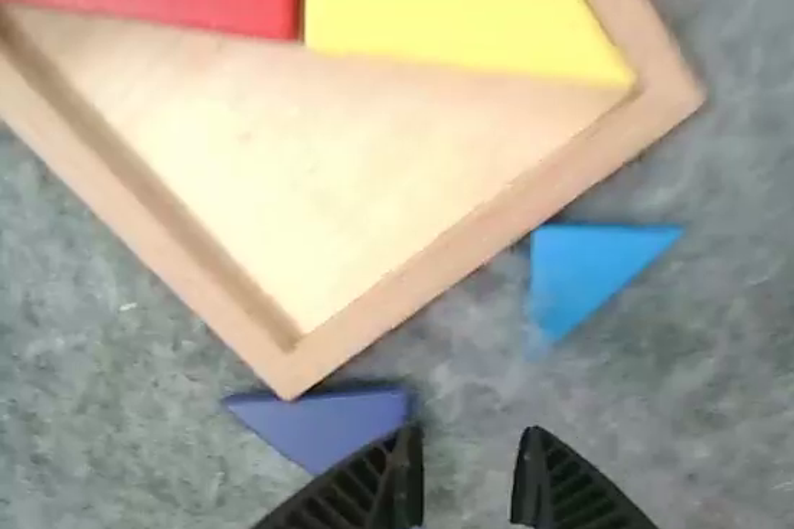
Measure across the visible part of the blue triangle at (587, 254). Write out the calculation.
Physical size ≈ 2.1 cm
Edge pixels: (562, 223), (617, 292)
Size in pixels = sqrt((617 - 562)^2 + (292 - 223)^2) = 88 px
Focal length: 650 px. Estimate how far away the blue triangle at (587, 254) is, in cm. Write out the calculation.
Distance from the camera = focal length * physical size / size in pixels = 650 * 2.1 / 88 = 15.5 cm
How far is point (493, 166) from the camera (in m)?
0.15
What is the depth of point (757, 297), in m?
0.17
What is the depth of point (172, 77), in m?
0.14
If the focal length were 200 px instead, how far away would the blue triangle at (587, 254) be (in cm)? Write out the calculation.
Distance from the camera = focal length * physical size / size in pixels = 200 * 2.1 / 88 = 4.8 cm
